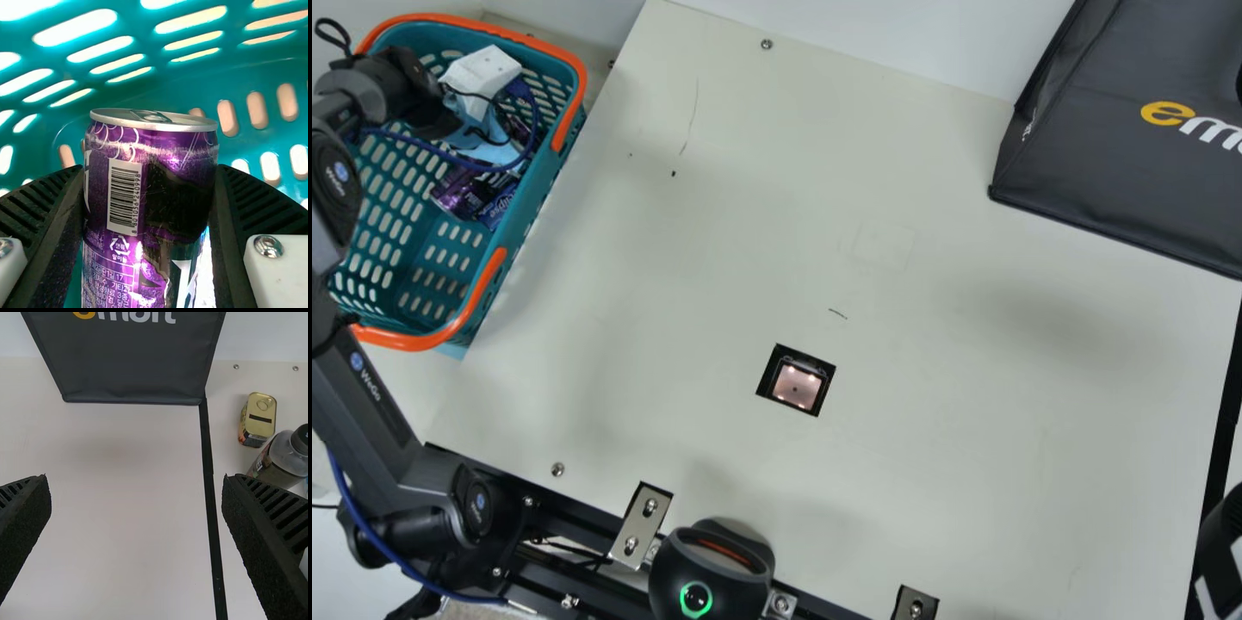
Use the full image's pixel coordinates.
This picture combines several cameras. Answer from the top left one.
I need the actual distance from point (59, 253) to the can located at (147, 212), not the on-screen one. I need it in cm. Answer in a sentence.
I get 3 cm.
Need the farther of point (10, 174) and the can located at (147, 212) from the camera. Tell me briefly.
Looks like point (10, 174).
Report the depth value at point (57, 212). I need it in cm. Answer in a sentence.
Its depth is about 9 cm.
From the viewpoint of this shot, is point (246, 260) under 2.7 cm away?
no
